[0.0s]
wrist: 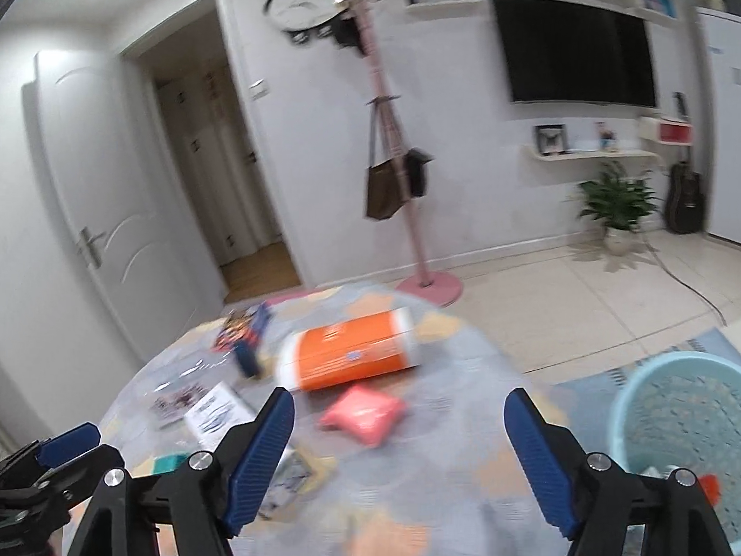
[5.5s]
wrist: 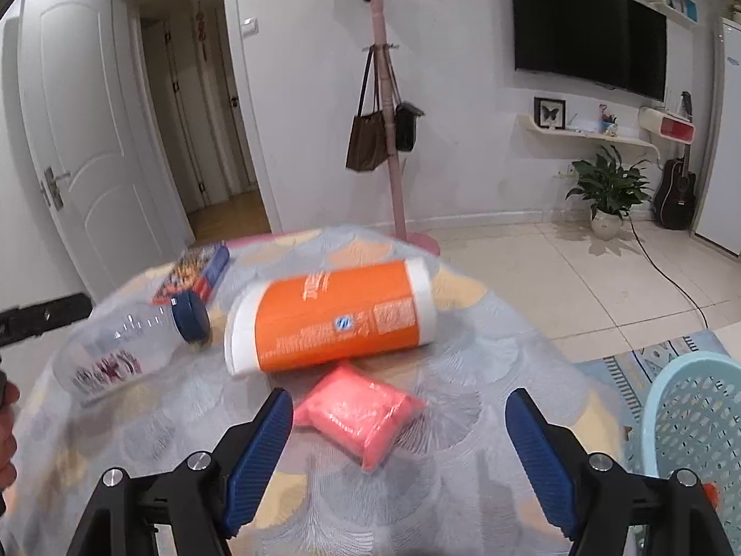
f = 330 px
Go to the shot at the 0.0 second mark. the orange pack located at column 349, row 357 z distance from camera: 260 millimetres.
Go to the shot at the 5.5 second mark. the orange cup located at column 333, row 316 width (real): 51 millimetres.
